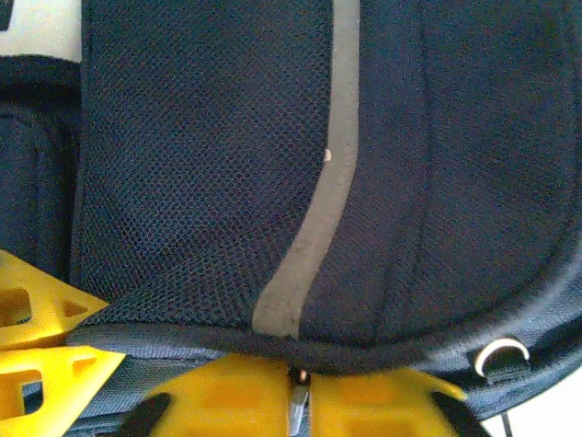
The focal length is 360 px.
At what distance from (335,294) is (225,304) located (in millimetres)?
27

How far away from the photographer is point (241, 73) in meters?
0.13

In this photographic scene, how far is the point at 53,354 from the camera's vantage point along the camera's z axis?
8.7 centimetres

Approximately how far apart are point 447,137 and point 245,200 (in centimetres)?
6.3

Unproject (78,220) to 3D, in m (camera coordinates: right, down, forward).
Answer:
(-0.078, 0.001, 0.133)

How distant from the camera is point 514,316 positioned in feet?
0.24

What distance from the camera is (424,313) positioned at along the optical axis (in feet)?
0.25

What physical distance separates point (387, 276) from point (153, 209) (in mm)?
83

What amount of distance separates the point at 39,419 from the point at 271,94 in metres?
0.11

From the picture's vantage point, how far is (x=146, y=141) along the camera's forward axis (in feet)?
0.43

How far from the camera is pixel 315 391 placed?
0.06 m

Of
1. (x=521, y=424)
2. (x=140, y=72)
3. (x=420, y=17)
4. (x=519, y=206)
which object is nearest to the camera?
(x=519, y=206)

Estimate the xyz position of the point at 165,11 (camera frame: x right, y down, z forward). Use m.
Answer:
(-0.048, -0.079, 0.138)

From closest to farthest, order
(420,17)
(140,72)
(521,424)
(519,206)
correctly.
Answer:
(519,206), (420,17), (140,72), (521,424)

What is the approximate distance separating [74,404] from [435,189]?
10.6 centimetres

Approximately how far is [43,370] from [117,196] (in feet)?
0.21

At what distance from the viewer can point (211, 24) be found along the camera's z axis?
13.4cm

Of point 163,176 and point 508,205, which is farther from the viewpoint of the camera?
point 163,176

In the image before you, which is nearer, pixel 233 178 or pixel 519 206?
pixel 519 206

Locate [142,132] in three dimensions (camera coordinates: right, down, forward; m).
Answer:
(-0.054, -0.031, 0.131)

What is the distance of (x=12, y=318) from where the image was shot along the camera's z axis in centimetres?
9.4

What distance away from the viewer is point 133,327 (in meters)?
0.09

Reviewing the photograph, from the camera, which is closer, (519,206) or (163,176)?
(519,206)
